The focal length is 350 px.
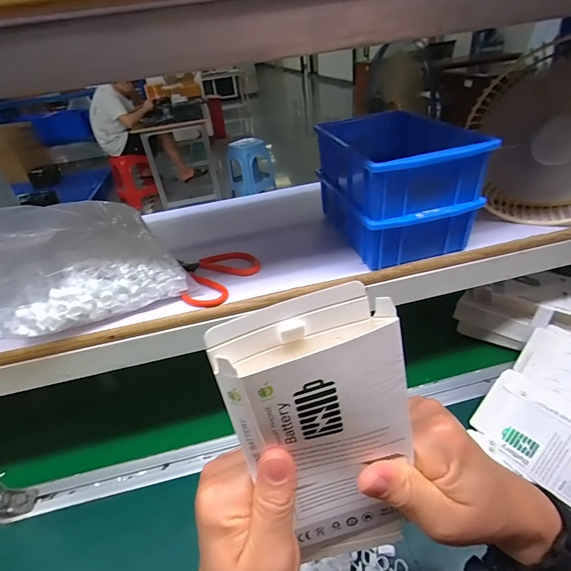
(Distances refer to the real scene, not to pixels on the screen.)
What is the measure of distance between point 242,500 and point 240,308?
0.739 ft

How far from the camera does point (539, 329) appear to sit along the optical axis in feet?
1.72

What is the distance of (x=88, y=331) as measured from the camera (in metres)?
0.36

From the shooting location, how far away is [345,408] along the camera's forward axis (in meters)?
0.17

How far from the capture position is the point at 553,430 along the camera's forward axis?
0.43m

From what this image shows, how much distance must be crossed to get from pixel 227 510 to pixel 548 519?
0.20 m

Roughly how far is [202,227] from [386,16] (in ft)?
1.35

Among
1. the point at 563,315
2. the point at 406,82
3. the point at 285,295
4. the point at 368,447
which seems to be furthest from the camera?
the point at 406,82

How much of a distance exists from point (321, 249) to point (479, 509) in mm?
409

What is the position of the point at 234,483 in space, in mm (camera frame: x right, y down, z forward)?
(-27, 104, 187)

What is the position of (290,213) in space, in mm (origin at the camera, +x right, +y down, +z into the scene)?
(7, -113, 556)

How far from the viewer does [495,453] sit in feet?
1.44

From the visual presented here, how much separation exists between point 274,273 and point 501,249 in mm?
334

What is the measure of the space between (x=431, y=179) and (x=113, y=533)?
0.57 meters

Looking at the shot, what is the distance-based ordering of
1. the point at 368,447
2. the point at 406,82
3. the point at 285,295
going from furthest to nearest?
the point at 406,82 > the point at 285,295 > the point at 368,447

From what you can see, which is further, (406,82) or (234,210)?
(406,82)

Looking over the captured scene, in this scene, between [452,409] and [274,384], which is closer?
[274,384]

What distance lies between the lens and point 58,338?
363 millimetres

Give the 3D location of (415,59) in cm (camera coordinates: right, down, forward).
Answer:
(36.9, -64.0, 100.7)

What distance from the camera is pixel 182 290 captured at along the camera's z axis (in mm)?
388

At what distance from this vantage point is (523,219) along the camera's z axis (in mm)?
448

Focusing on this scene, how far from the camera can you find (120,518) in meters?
0.47

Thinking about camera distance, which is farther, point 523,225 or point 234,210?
point 234,210
